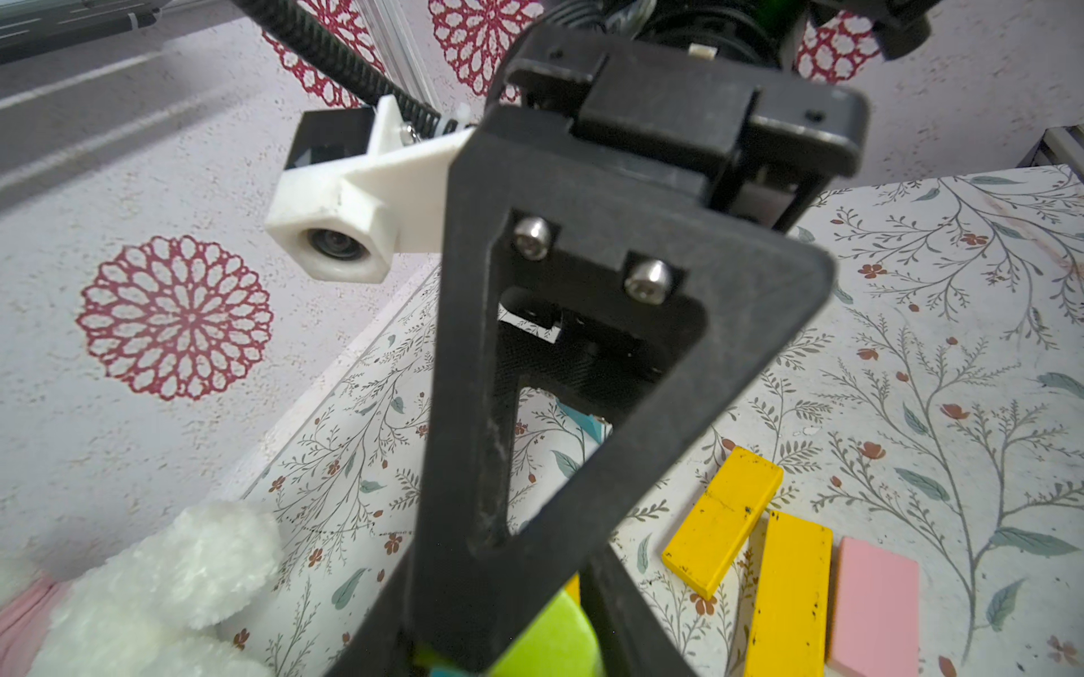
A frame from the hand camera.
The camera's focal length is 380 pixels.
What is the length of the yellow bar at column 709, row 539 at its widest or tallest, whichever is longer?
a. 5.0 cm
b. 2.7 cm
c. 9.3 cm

c.

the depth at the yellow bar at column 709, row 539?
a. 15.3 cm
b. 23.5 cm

b.

